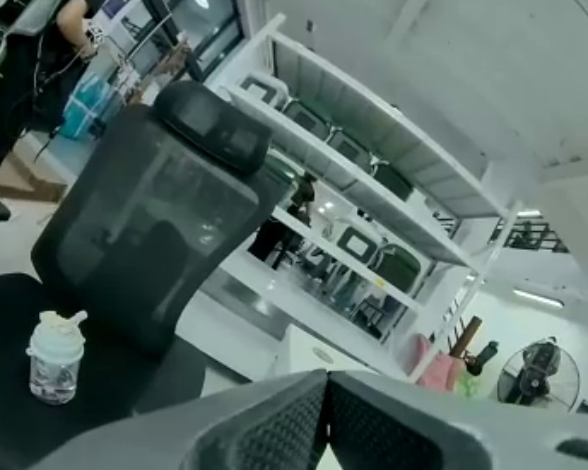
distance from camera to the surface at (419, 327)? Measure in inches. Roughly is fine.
Roughly 69 in.

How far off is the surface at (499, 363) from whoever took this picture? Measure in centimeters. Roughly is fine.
It's 364 cm away.

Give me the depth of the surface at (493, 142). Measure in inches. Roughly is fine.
The surface at (493, 142) sits about 73 in away.

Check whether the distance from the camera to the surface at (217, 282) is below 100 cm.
No

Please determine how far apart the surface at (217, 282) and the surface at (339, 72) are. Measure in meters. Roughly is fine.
~1.64 m

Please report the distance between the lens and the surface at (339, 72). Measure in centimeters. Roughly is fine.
It's roughly 130 cm from the lens.

